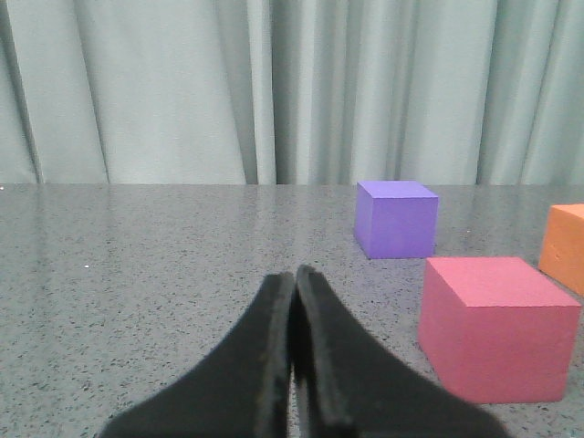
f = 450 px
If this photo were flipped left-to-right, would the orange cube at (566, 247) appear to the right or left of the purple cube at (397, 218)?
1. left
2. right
1. left
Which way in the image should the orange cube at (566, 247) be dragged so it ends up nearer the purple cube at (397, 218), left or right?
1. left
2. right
1. left
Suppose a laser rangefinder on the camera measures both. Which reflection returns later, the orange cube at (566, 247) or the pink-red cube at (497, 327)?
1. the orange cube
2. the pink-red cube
1. the orange cube
